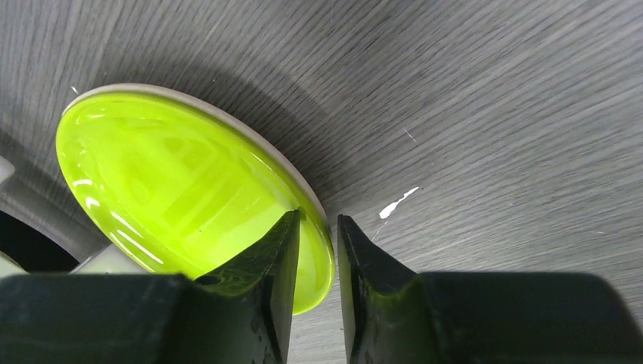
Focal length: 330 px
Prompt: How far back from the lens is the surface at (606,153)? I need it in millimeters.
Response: 110

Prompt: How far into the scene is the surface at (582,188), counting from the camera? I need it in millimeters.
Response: 120

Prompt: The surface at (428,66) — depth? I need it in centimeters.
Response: 10.8

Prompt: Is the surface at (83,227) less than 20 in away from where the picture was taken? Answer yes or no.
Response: Yes.

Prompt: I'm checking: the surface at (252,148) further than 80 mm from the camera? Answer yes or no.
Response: Yes.

